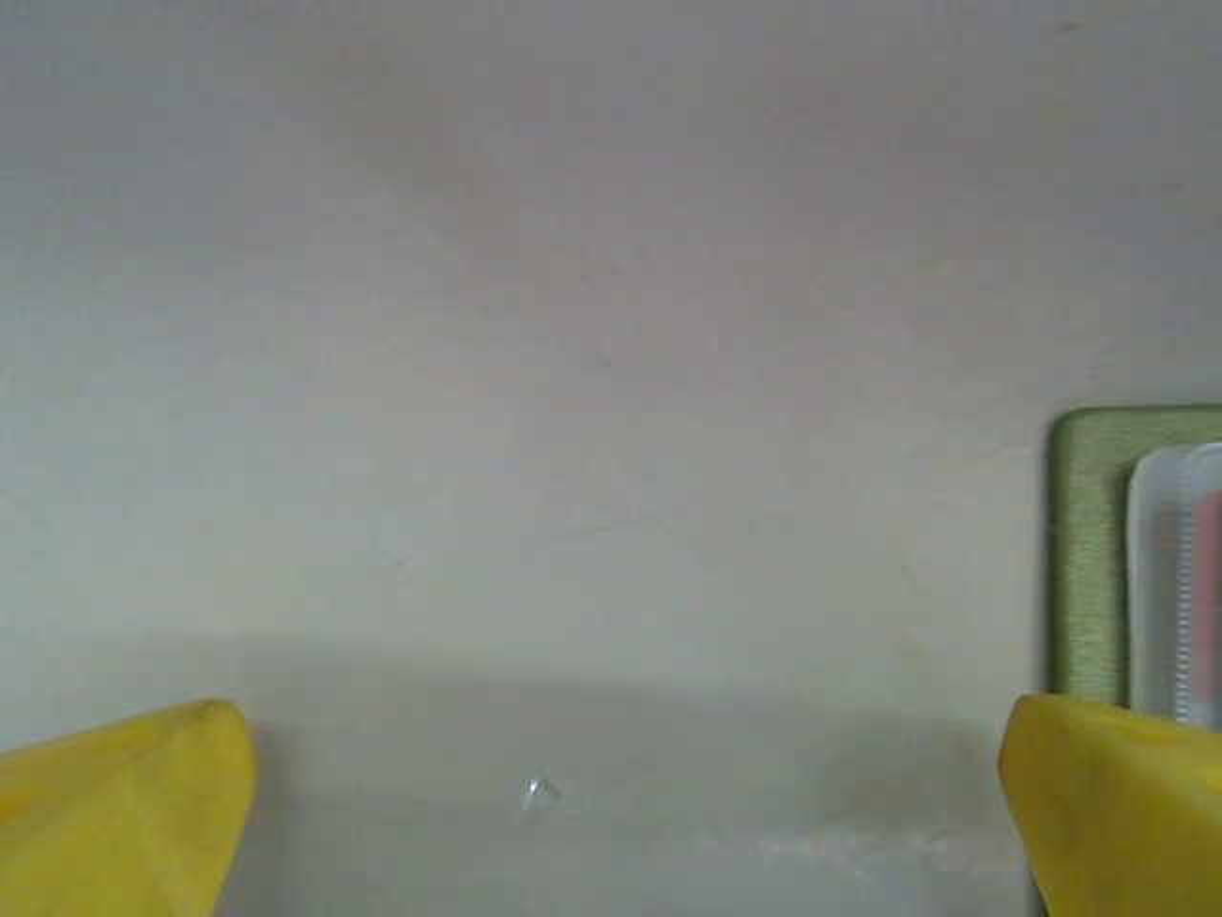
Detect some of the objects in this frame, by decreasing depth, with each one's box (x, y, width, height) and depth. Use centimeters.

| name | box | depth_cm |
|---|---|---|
| green tray | [1048, 405, 174, 298] | 10.5 |
| clear plastic container | [1127, 443, 95, 285] | 10.5 |

